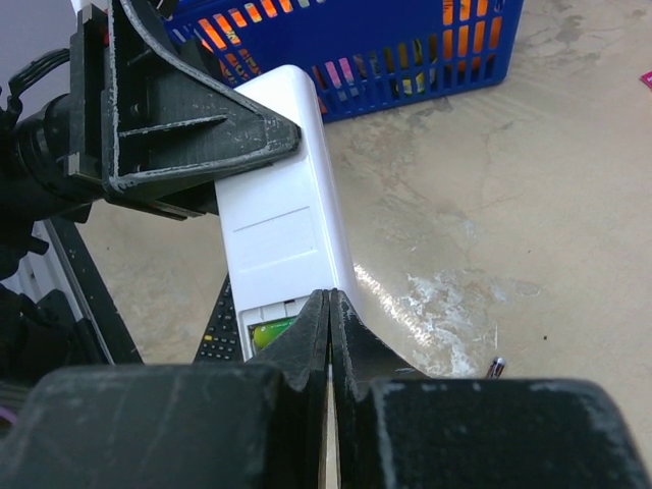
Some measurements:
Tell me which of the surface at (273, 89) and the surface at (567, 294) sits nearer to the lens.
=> The surface at (273, 89).
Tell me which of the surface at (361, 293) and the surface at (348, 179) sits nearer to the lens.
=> The surface at (361, 293).
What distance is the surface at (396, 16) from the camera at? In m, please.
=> 0.376 metres.
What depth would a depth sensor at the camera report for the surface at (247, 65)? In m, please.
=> 0.426 metres.
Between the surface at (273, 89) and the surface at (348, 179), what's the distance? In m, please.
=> 0.302 metres.
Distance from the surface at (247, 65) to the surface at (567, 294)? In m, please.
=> 0.386 metres.
